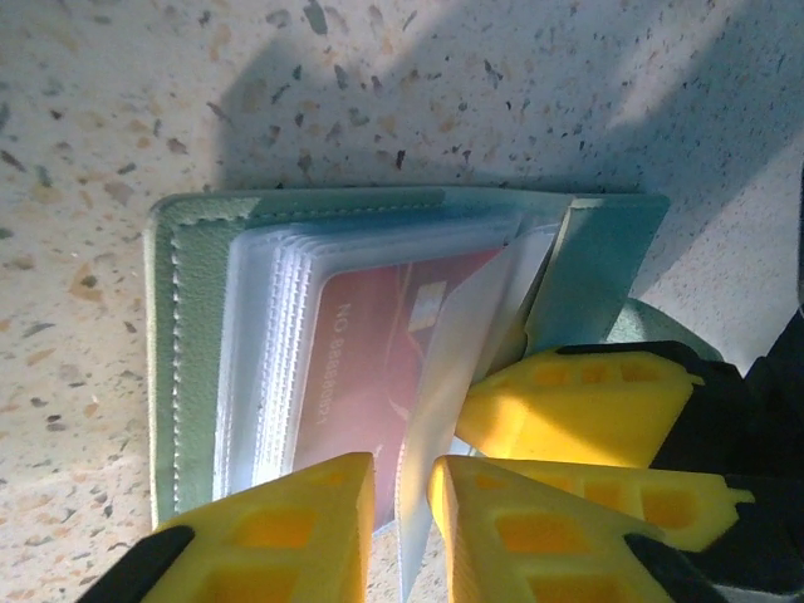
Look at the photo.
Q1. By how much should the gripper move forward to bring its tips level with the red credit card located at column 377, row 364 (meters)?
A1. Roughly 0.016 m ahead of the tips.

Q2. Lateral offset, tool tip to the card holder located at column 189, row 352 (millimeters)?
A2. I'd say 36 mm left.

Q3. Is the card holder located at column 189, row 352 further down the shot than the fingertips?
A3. No.

